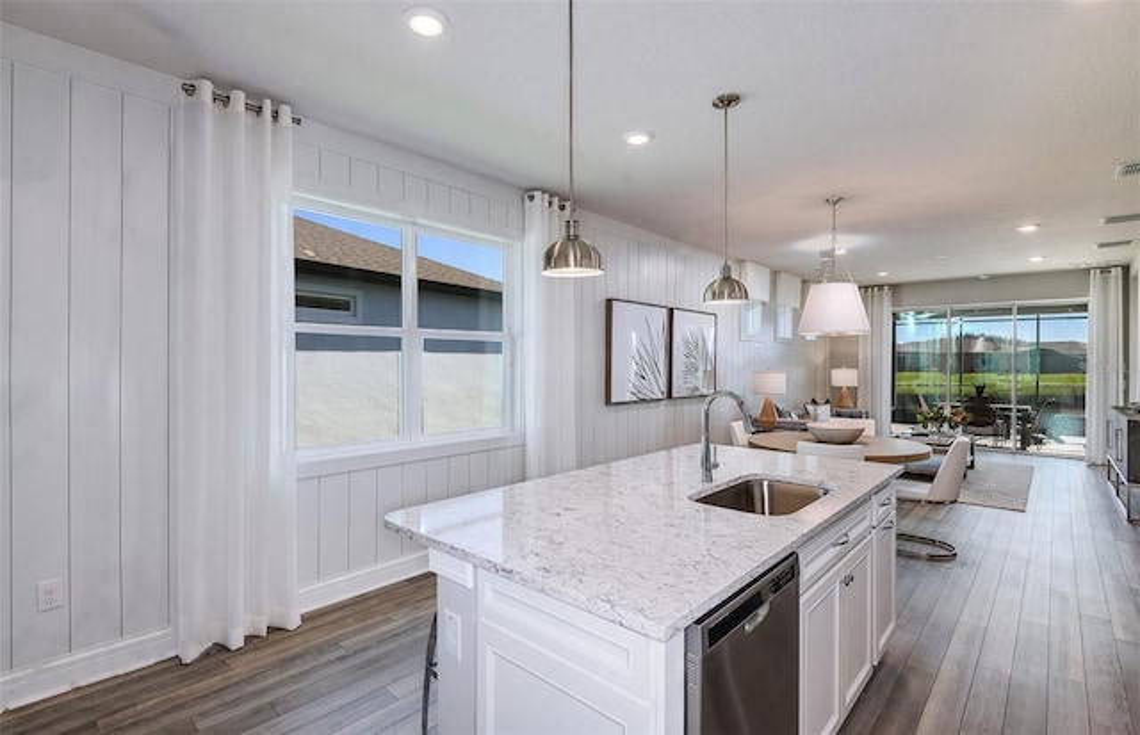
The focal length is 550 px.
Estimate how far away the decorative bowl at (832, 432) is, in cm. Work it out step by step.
Edge pixels: (807, 428), (864, 432)
Real size ≈ 40.0 cm
Size in the image = √((864 - 807)² + (432 - 428)²) = 57 px
Depth = focal length × real size / size in the image = 550 × 40.0 / 57 = 386.0 cm
